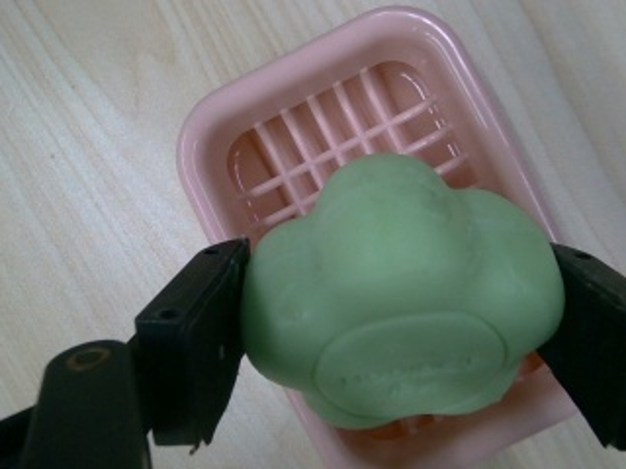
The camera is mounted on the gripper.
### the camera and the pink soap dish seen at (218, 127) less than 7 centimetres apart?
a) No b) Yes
a)

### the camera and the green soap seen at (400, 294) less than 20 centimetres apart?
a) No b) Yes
b)

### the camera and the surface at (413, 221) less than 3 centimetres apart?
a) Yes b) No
b)

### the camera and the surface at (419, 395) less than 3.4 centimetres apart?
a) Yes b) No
b)

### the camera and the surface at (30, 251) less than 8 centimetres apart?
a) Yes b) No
b)

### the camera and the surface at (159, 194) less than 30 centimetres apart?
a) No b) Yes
b)

